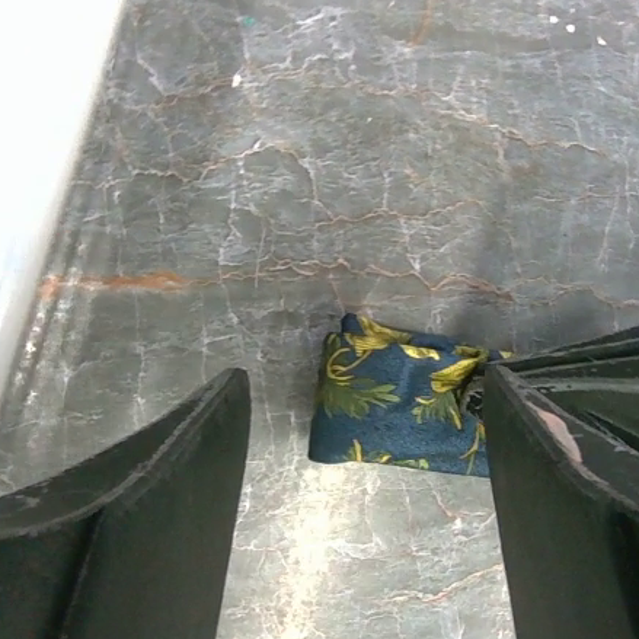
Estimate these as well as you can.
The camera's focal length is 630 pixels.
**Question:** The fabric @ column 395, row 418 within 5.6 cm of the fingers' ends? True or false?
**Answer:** True

